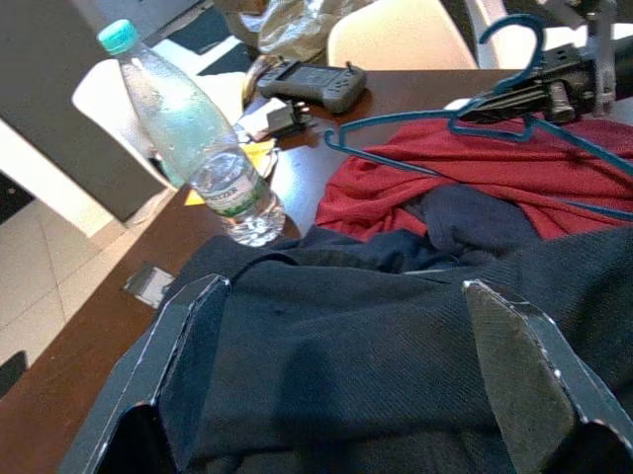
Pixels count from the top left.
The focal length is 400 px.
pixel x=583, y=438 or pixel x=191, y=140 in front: Pixel x=583, y=438.
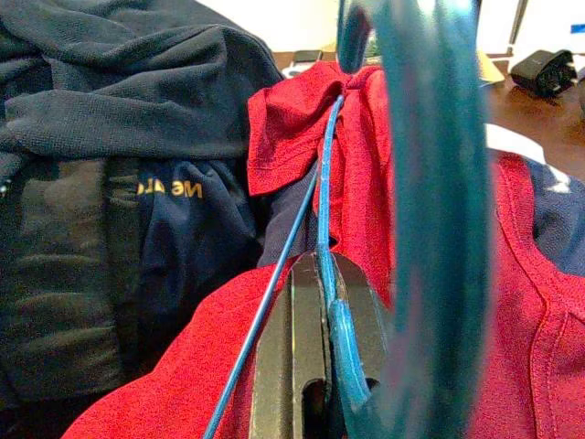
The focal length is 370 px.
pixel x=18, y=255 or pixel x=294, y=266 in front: Pixel x=294, y=266.
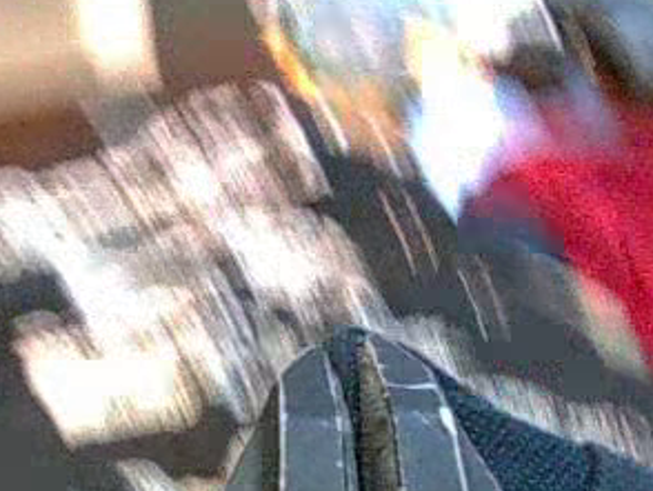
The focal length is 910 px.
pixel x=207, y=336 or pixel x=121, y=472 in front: Pixel x=121, y=472.
